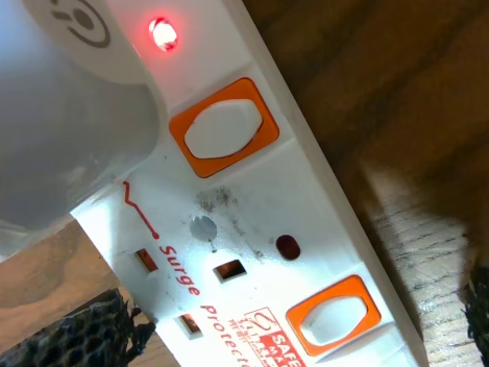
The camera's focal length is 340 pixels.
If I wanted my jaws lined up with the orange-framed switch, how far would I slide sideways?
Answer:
left by 0.5 inches
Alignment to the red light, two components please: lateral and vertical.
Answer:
left by 1.0 inches, then up by 2.8 inches
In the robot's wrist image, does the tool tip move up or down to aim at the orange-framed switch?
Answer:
up
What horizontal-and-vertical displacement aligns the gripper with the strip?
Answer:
left by 0.2 inches, then up by 1.1 inches
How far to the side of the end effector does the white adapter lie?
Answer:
left by 1.3 inches
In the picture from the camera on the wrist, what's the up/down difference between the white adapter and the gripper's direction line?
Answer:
up by 2.4 inches
